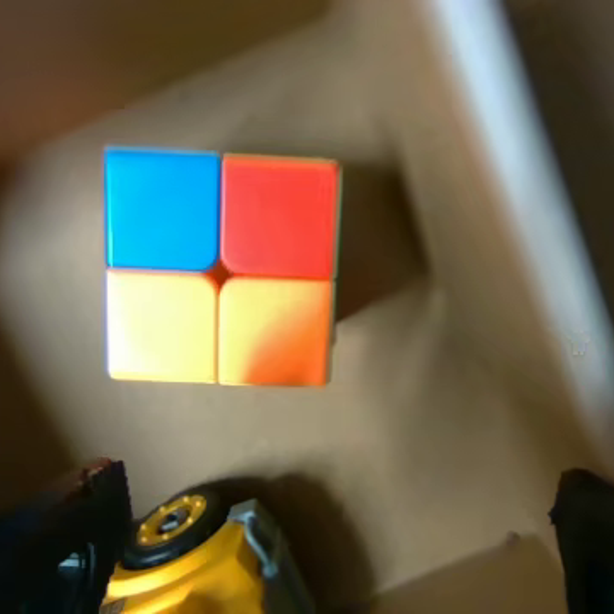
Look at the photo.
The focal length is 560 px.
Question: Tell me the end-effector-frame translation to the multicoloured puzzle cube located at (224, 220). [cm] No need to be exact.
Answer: Go 2 cm to the left, 4 cm up and 3 cm forward.

